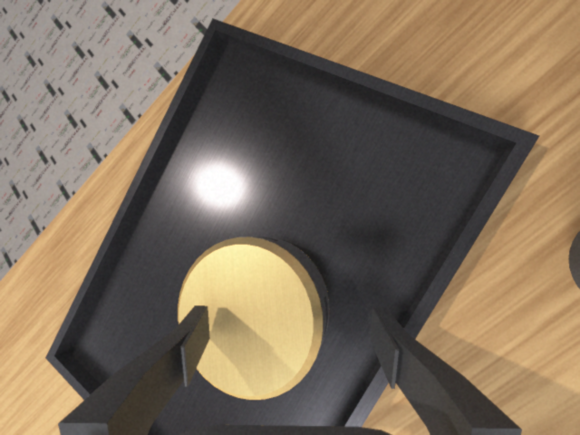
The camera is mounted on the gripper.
From the camera, how far is the tray at column 302, row 184 (metres)?
Answer: 0.169 metres
How far into the scene is the can at column 257, row 314, counting from the camera (metres)?
Answer: 0.134 metres
Is it more than 0.09 metres from the camera to the point at column 374, row 400? Answer yes or no.
Answer: Yes
i need the depth for the point at column 312, row 0
Give it in metres.
Answer: 0.180 metres
Range to the point at column 123, row 280 (metres)?
Answer: 0.203 metres
Which is farther out, the point at column 24, row 170 or the point at column 357, row 109?
Answer: The point at column 24, row 170
